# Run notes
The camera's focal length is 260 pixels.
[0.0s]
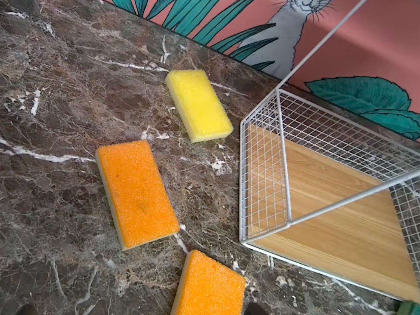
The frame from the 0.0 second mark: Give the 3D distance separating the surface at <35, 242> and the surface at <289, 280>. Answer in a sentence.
A string stretched from the surface at <35, 242> to the surface at <289, 280> would measure 31.7 cm.

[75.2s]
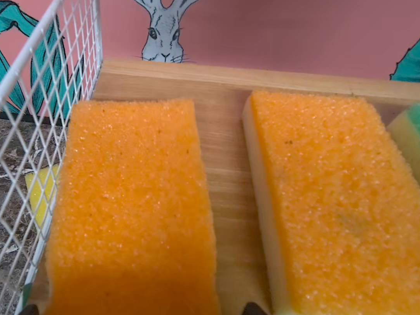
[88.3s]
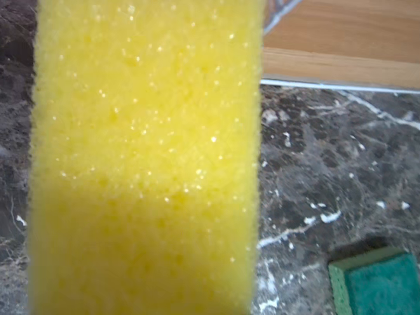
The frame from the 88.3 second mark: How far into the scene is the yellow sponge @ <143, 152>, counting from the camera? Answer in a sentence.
From the lens, the yellow sponge @ <143, 152> is about 6.4 cm away.

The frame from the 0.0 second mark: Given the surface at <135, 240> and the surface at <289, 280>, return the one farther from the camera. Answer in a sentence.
Comparing the surface at <289, 280> and the surface at <135, 240>, the more distant object is the surface at <289, 280>.

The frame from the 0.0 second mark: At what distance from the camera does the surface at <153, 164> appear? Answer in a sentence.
From where the picture was taken, the surface at <153, 164> is about 32.0 cm away.

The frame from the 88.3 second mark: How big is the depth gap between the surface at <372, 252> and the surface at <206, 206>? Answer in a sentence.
The surface at <372, 252> is more remote from the camera than the surface at <206, 206> by 21.7 cm.

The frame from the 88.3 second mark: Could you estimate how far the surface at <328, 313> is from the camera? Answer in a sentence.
The surface at <328, 313> lies at roughly 26.4 cm from the camera.

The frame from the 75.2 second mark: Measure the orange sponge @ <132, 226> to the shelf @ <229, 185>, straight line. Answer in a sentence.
The Euclidean distance from the orange sponge @ <132, 226> to the shelf @ <229, 185> measures 6.3 cm.

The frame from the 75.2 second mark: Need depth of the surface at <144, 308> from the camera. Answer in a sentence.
Looking through the camera, the surface at <144, 308> is about 8.8 cm away.

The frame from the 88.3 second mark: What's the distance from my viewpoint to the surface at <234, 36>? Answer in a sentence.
Along the camera's viewing axis, the surface at <234, 36> is 7.4 cm out.

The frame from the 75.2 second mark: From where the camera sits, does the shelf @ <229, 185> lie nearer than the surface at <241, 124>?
yep

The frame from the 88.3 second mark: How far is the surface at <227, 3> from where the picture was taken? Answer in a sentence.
Judging by eye, the surface at <227, 3> is 7.3 cm from the camera.

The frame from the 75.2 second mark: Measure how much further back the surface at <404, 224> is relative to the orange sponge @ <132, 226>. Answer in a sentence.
The depth gap between the orange sponge @ <132, 226> and the farther surface at <404, 224> is 2.9 cm.

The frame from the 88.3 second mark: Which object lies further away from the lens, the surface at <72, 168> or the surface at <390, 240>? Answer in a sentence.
Given the surface at <72, 168> and the surface at <390, 240>, the farther one from the lens is the surface at <390, 240>.

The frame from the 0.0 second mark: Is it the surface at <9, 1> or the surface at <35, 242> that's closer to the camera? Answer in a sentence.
For the surface at <9, 1> versus the surface at <35, 242>, closer to the camera is the surface at <35, 242>.

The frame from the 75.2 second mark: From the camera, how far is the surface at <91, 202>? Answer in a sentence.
The distance from the camera to the surface at <91, 202> is 10.4 cm.

